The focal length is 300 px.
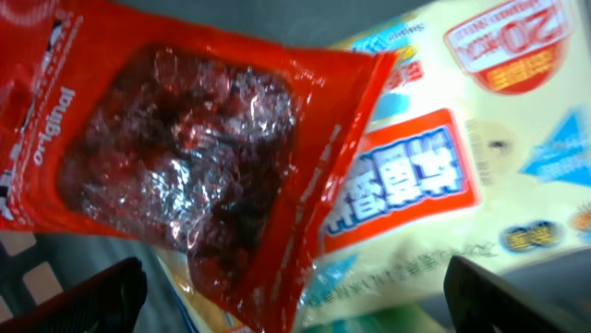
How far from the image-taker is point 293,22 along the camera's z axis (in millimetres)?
139

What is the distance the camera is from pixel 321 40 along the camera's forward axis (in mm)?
138

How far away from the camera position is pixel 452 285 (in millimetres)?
91

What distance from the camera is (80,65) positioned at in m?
0.12

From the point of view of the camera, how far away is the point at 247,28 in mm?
140

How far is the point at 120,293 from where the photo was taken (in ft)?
0.27

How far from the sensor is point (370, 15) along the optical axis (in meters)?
0.13

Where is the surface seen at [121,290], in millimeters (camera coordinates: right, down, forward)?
(-49, 34, 83)

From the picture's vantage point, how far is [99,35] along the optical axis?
0.12 meters

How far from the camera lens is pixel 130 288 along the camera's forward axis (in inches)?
3.45

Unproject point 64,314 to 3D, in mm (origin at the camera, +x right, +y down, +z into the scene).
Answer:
(-50, 32, 64)

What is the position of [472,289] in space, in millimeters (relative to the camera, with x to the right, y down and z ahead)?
(48, 33, 81)
